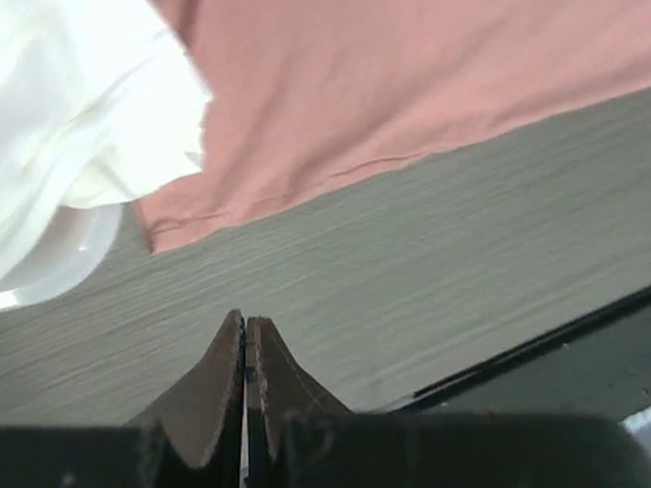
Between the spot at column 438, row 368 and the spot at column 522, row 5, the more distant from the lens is the spot at column 438, row 368.
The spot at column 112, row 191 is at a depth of 177 millimetres.
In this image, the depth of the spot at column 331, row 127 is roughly 326 millimetres.
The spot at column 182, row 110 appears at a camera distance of 171 millimetres.
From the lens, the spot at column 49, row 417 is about 327 millimetres away.
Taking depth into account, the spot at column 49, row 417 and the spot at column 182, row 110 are 239 millimetres apart.
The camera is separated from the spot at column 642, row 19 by 381 millimetres.
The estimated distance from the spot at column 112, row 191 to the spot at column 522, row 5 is 269 millimetres.
